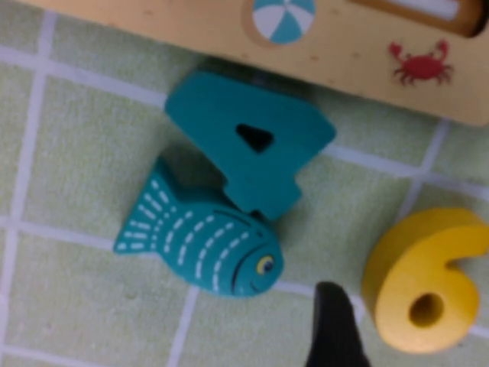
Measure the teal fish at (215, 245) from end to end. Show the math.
Physical span ≈ 4.8 cm
Opposite edges: (134, 203), (277, 277)
Span in pixels = √((277 - 134)² + (277 - 203)²) = 161 px
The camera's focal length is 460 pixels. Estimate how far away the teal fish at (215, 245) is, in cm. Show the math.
Distance from the camera = focal length · physical span / span in pixels = 460 · 4.8 / 161 = 13.7 cm
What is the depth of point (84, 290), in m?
0.151
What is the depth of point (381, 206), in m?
0.152
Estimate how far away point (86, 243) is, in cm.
14.5
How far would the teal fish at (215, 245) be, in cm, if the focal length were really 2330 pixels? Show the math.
Distance from the camera = focal length · physical span / span in pixels = 2330 · 4.8 / 161 = 69.5 cm
